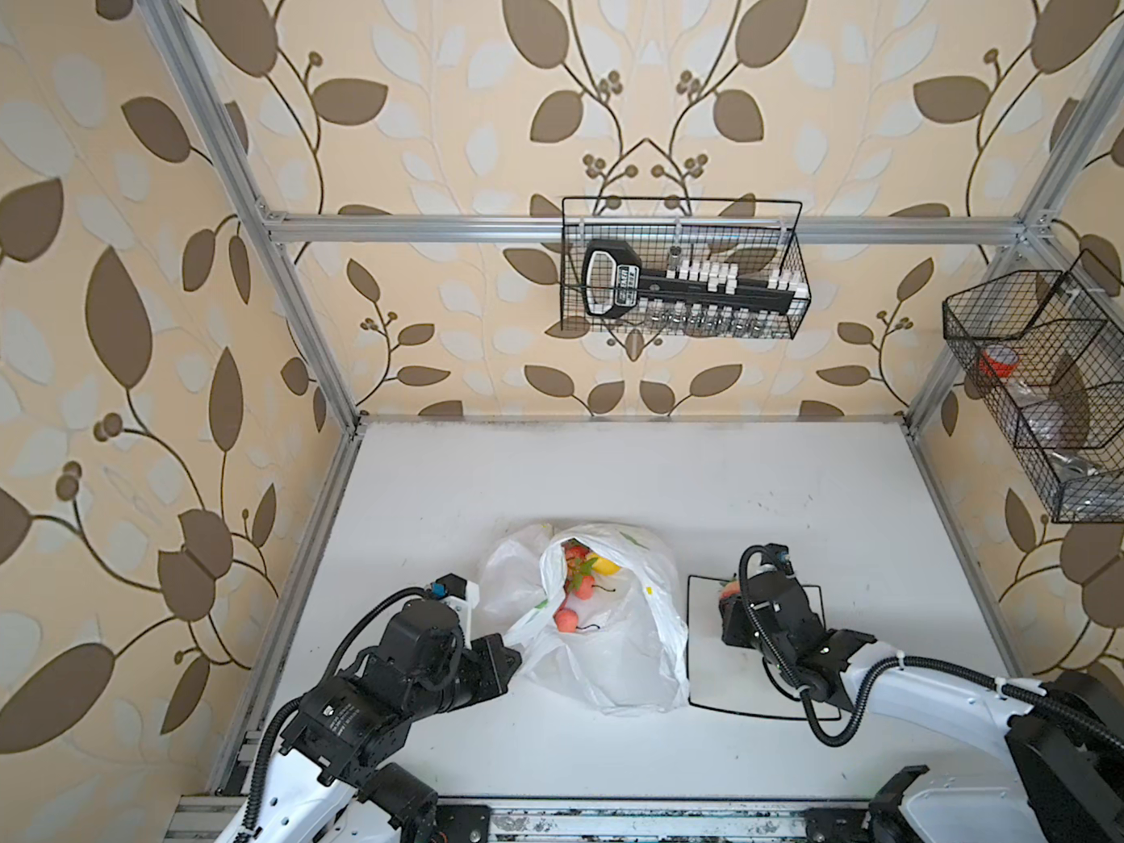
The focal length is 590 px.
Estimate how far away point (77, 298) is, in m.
0.64
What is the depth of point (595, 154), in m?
0.87
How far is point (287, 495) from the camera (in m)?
1.02
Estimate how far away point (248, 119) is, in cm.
84.0
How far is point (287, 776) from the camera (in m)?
0.48
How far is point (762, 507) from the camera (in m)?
1.09
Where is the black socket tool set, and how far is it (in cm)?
(684, 294), 85.9 cm
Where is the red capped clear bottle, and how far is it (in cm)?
(999, 360), 89.3 cm
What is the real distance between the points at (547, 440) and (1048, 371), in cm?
83.8
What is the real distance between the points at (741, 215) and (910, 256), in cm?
30.0
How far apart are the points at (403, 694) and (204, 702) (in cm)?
48.1
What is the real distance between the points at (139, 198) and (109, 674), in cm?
55.7
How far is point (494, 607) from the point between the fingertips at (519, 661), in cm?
10.7
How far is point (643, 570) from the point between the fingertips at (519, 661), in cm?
19.3
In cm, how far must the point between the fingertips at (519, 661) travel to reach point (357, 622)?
20.0
